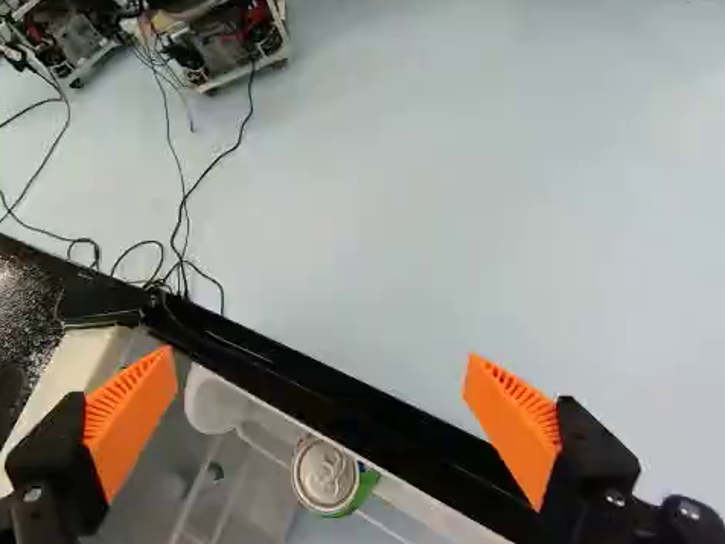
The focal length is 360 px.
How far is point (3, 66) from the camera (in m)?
2.282
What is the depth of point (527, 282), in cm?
98.7
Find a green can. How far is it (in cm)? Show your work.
Pixel: (326, 474)
Endpoints: (292, 460), (361, 501)
Apparent size = √((361 − 292)² + (501 − 460)²) = 80 px
Real size ≈ 5.9 cm
Distance = focal length × real size / apparent size = 360 × 5.9 / 80 = 26.6 cm
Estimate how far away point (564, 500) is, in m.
0.110
